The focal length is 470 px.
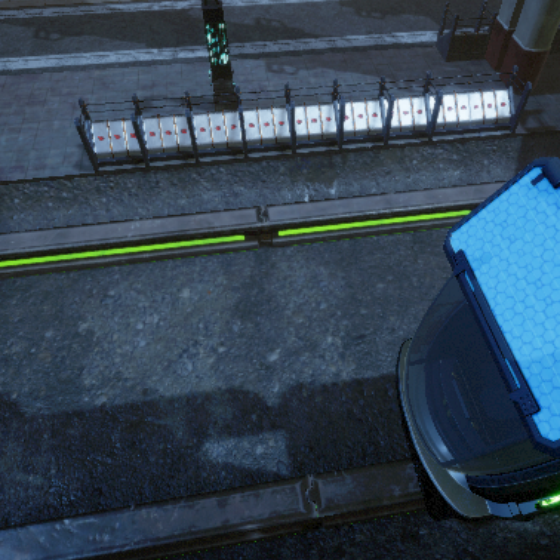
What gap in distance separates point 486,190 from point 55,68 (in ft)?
42.7

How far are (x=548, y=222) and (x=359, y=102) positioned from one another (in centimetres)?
926

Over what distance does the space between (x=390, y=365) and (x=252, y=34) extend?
1256 cm

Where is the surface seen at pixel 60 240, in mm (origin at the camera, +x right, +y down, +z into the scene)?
(-4885, -783, 11252)

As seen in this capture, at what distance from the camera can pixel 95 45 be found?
16.6m

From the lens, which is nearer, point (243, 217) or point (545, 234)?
point (545, 234)

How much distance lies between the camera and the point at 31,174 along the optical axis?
12.3 m

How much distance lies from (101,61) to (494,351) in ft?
51.0

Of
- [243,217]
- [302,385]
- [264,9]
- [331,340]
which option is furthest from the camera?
[264,9]

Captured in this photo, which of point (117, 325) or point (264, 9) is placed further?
point (264, 9)

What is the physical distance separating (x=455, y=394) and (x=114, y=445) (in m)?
6.25

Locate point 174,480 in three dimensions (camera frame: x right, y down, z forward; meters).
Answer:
(-1.86, 3.59, 8.17)

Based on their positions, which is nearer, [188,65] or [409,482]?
[409,482]

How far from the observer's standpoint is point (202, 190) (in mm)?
12563

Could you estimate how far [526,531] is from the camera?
22.8 feet

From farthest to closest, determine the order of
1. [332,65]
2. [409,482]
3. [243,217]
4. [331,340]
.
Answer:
[332,65] → [243,217] → [331,340] → [409,482]

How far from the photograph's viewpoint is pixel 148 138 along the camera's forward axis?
12.3 metres

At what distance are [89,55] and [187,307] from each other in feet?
32.5

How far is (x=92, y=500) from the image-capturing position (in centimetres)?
802

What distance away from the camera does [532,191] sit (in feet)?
14.7

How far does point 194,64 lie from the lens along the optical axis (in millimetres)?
15635

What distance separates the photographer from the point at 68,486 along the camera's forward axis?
821 centimetres

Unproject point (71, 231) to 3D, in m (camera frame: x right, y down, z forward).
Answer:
(-4.69, -1.00, 11.43)
